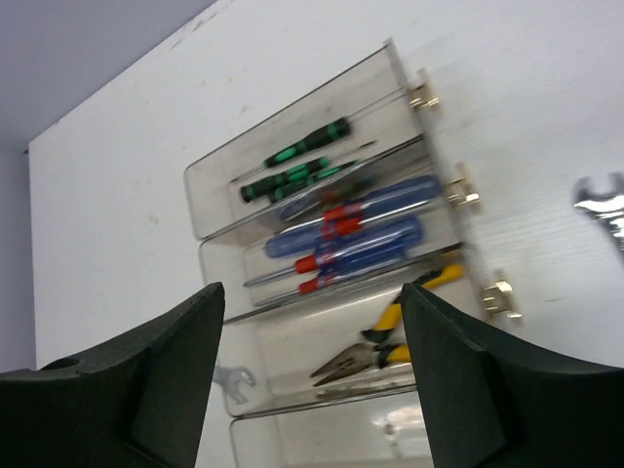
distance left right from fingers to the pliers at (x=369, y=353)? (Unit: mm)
46 millimetres right

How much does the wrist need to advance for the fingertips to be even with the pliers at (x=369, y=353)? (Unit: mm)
57 millimetres

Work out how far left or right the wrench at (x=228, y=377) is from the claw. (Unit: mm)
88 millimetres left

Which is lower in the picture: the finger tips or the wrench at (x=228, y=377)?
The wrench at (x=228, y=377)

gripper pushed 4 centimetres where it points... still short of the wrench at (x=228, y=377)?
Yes

